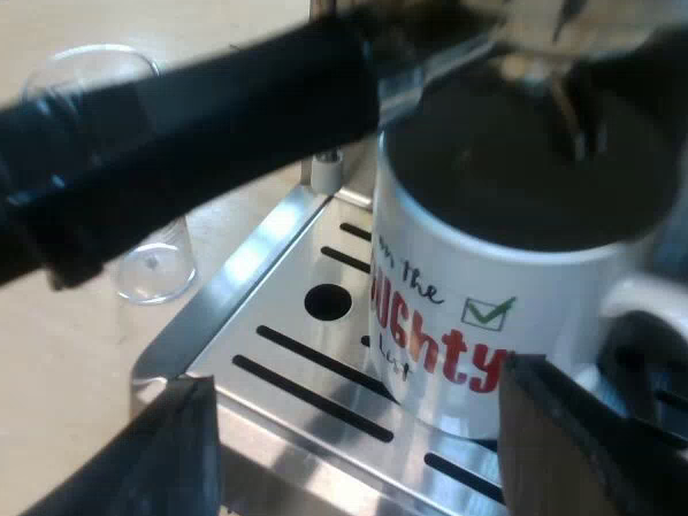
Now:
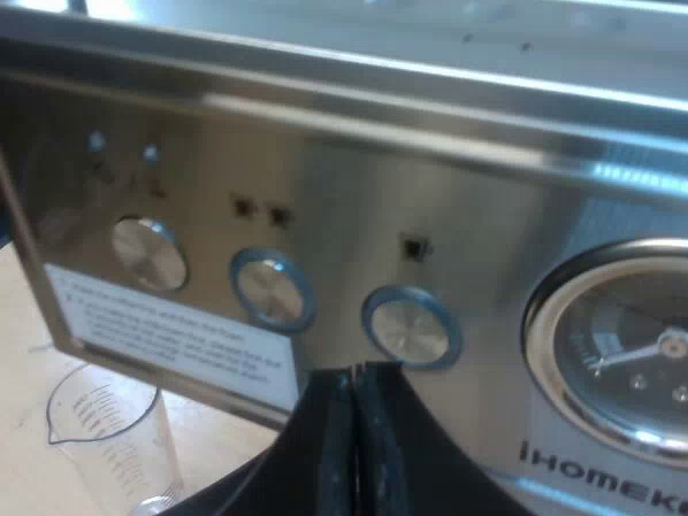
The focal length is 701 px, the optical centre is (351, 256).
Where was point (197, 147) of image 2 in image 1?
out of view
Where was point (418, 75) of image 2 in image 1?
out of view
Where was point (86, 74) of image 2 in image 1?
out of view
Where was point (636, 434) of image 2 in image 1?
out of view
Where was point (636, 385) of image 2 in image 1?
out of view
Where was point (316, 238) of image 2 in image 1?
out of view
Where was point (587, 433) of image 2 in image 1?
out of view
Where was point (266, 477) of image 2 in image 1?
on the gripper
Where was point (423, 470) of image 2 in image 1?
on the gripper
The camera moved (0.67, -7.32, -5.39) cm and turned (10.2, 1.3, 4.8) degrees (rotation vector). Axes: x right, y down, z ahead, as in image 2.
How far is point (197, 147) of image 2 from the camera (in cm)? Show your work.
Same point in image 1: out of view, so can't triangulate
Depth by eye ~ 12.8 cm
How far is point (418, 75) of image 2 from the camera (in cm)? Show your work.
Same point in image 1: out of view, so can't triangulate
Depth by eye ~ 10.3 cm
